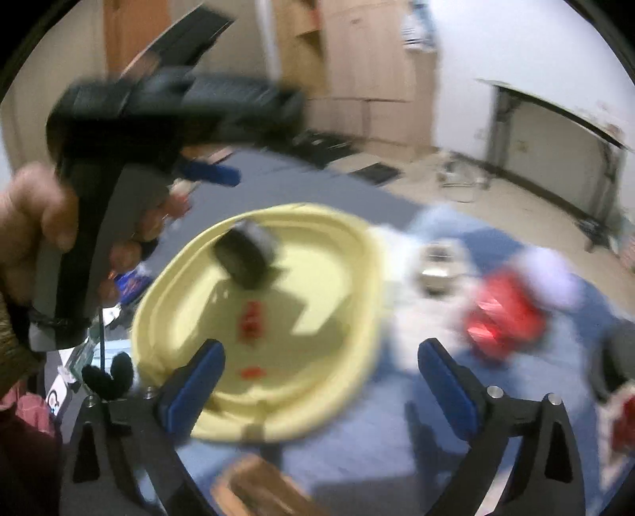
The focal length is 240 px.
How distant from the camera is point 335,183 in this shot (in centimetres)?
40.0

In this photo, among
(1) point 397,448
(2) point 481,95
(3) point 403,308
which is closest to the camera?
(1) point 397,448

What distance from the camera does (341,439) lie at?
14.3 cm

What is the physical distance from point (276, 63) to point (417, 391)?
2.133 meters

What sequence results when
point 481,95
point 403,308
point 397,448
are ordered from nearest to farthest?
point 397,448 < point 403,308 < point 481,95

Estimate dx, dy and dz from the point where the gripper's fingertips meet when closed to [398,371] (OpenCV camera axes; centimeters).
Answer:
(5.5, 4.0, 4.3)

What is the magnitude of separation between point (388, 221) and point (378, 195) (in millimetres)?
71

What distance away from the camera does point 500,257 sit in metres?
0.225

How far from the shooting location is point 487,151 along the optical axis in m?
1.360

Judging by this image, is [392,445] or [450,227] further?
[450,227]

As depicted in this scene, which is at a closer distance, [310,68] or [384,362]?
[384,362]

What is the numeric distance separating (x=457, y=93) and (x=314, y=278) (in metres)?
1.902

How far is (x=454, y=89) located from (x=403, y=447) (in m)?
2.024

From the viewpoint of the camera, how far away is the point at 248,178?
48.3cm

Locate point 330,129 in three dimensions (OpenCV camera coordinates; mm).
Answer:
(44, -1183, 1795)

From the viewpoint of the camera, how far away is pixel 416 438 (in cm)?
13.3

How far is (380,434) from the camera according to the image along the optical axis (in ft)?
0.465

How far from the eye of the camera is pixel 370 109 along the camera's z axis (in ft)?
4.743

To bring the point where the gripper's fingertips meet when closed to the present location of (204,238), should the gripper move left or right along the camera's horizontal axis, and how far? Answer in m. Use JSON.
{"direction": "left", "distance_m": 0.163}

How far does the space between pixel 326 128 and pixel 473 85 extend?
1.257 metres

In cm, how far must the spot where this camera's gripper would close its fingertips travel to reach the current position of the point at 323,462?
9.6

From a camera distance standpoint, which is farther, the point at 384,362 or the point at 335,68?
the point at 335,68

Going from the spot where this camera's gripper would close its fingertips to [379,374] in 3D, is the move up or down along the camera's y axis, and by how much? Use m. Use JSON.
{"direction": "down", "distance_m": 0.042}

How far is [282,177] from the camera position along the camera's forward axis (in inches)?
17.96

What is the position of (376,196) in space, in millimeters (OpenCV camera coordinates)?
(77, -112, 350)

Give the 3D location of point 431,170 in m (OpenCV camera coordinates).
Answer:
(0.750, -0.712, 1.516)

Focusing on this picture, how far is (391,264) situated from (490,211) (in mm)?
1267
